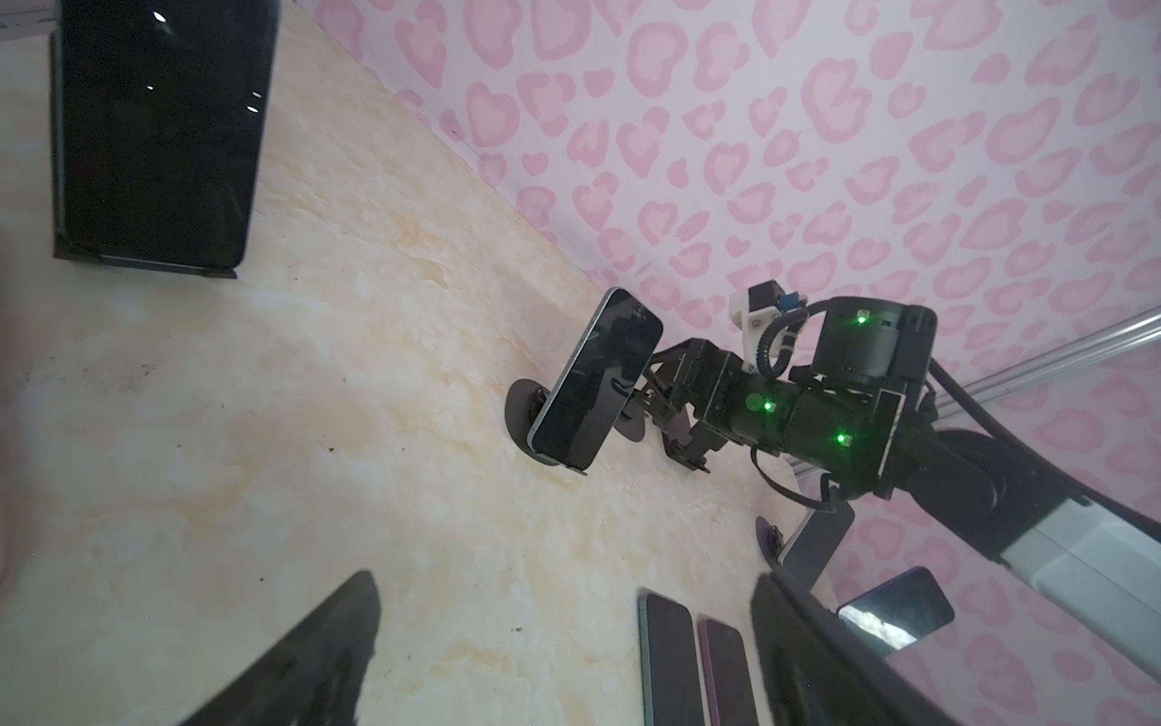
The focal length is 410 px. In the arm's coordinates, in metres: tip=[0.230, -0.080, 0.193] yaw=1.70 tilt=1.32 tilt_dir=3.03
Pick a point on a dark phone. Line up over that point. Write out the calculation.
Dark phone: pixel (671, 682)
Going straight down, the gripper lands at: (284, 692)
Offset right in the image ≈ 0.293 m
Offset up in the image ≈ 0.026 m
Image right, in the arm's axes = (cos(yaw), sin(yaw)) = (cos(1.70), sin(1.70)) = (-0.129, 0.992)
Image up, in the arm's axes = (-sin(yaw), cos(yaw)) = (-0.992, -0.129)
Move = offset right × image right + offset up × image up = 0.293 × (-0.129, 0.992) + 0.026 × (-0.992, -0.129) = (-0.064, 0.287) m
Target = tip + move = (0.230, -0.080) + (-0.064, 0.287) = (0.166, 0.207) m
Length of the move = √((-0.064)² + 0.287²) = 0.294 m
Lined up already (within 0.02 m)? 0.294 ≥ 0.02, so no
